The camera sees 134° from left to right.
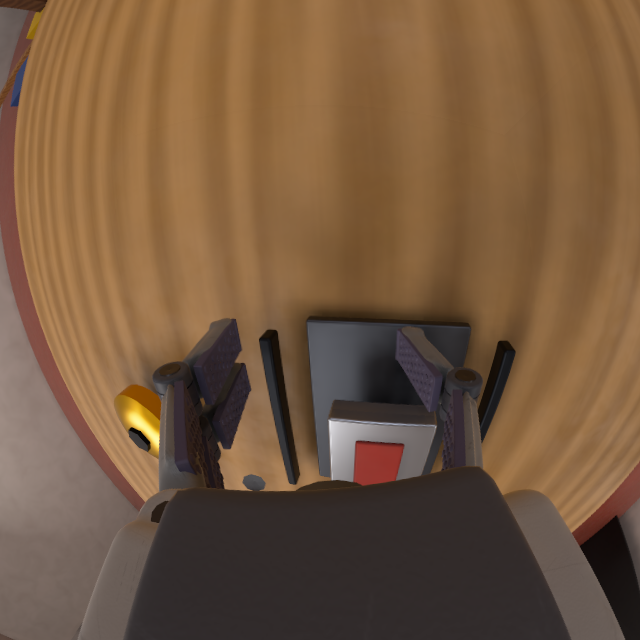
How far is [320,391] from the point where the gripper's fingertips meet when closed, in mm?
59

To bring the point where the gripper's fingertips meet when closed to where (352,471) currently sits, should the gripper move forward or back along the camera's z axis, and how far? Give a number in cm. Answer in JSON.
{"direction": "forward", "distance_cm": 2.5}

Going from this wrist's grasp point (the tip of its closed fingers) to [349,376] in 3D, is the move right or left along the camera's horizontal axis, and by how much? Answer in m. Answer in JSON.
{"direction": "right", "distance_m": 0.019}

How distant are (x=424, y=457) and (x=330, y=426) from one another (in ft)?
0.196

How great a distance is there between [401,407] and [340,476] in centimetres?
6.6

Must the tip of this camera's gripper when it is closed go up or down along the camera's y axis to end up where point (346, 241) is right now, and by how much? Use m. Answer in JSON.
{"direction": "up", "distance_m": 0.065}

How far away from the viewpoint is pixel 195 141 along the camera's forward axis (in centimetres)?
14.0

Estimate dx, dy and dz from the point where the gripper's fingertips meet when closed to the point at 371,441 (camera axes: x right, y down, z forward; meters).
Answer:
(0.028, 0.047, 0.010)

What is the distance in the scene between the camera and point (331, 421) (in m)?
0.141

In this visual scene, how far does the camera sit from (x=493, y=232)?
126 mm

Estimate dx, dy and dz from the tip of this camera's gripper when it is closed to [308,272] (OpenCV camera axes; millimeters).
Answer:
(-7, -49, 30)

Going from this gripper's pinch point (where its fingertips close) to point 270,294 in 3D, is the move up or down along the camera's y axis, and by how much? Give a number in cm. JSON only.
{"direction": "up", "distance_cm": 3.7}

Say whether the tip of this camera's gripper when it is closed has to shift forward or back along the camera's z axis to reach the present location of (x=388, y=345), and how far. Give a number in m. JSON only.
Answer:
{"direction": "forward", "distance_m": 0.027}

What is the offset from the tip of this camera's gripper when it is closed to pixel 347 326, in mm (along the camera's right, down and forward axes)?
(16, -17, 28)

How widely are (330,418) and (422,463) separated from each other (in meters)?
0.065

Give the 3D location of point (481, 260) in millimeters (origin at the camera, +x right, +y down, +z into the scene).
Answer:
(91, -34, 134)

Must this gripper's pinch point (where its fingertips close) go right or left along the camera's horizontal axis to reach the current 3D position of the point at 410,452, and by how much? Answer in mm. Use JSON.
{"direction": "right", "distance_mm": 51}

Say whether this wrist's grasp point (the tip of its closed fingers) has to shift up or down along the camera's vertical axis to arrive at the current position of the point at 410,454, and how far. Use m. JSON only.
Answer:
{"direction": "down", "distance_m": 0.057}

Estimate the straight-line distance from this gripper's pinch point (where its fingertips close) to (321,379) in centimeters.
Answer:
5.1

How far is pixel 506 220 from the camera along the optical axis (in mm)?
121
